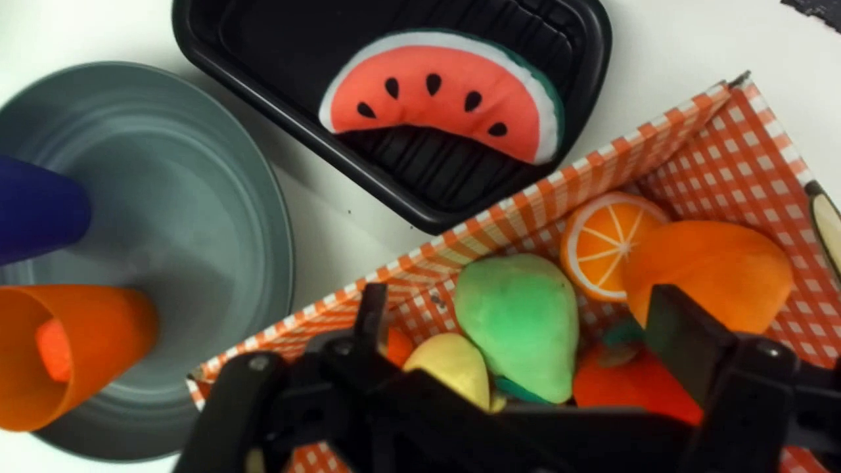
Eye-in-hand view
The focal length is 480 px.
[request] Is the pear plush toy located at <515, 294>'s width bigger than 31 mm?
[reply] yes
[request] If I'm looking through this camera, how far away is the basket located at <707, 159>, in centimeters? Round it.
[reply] About 20 cm.
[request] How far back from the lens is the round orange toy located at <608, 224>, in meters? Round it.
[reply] I'd estimate 0.23 m.
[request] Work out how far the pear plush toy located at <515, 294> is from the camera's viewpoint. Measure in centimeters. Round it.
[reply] The camera is 23 cm from the pear plush toy located at <515, 294>.
